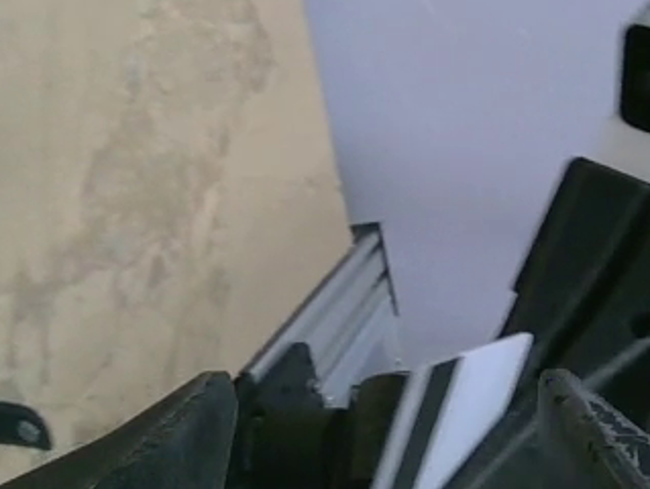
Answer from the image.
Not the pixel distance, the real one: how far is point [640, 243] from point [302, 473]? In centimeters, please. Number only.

31.6

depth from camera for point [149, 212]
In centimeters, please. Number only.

46.6

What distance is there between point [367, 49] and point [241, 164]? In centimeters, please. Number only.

19.8

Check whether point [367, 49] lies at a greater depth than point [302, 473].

Yes

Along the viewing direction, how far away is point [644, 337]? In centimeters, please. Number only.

21.2

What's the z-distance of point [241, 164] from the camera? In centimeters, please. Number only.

56.4

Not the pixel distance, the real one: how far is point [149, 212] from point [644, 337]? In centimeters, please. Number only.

31.9

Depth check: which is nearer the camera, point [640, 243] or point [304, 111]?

point [640, 243]

